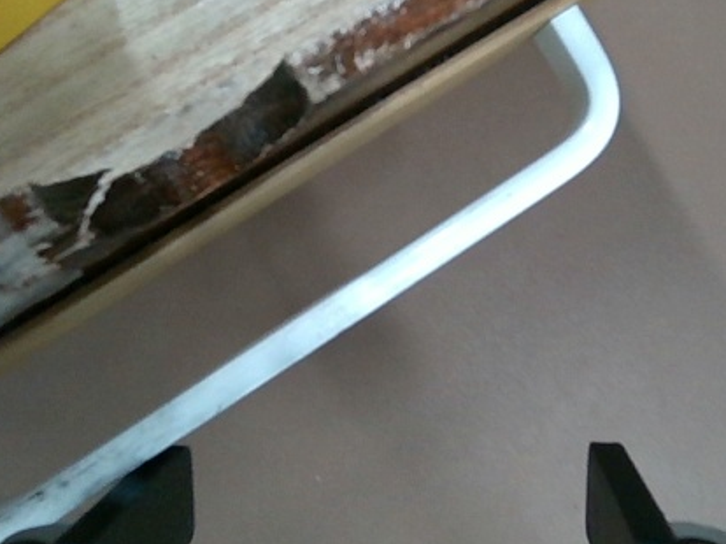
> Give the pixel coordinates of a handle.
390,286
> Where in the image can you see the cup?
I can't spot any cup.
